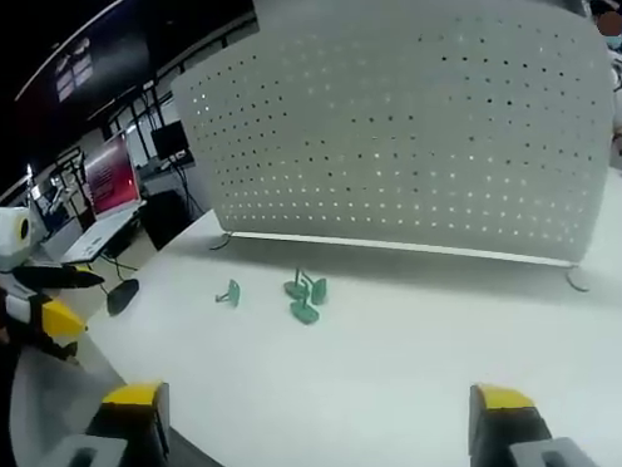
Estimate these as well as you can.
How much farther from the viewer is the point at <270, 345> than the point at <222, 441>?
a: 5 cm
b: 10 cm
b: 10 cm
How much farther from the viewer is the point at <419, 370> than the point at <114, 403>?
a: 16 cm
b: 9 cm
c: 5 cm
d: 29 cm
a: 16 cm
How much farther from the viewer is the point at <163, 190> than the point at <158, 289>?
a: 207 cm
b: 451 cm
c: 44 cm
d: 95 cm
a: 207 cm
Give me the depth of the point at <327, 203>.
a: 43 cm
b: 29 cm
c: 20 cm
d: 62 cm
a: 43 cm
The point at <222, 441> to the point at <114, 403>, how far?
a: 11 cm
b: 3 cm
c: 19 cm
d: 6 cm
c: 19 cm
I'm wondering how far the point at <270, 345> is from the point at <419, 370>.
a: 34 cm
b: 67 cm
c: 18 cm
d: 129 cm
c: 18 cm
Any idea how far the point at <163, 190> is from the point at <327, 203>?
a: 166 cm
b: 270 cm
b: 270 cm
